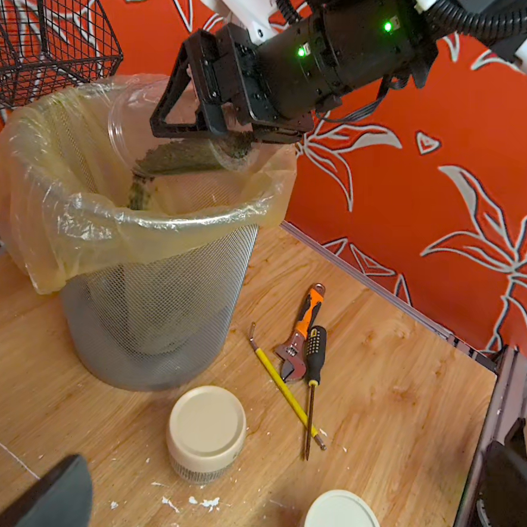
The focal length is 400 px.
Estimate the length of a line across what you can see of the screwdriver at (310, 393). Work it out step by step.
True size ≈ 18.5 cm
Edge pixels: (306, 459), (316, 325)
Size in pixels = √((316 − 306)² + (459 − 325)²) = 134 px
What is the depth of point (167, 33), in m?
0.70
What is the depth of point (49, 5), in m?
0.51
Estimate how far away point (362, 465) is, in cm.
51.5
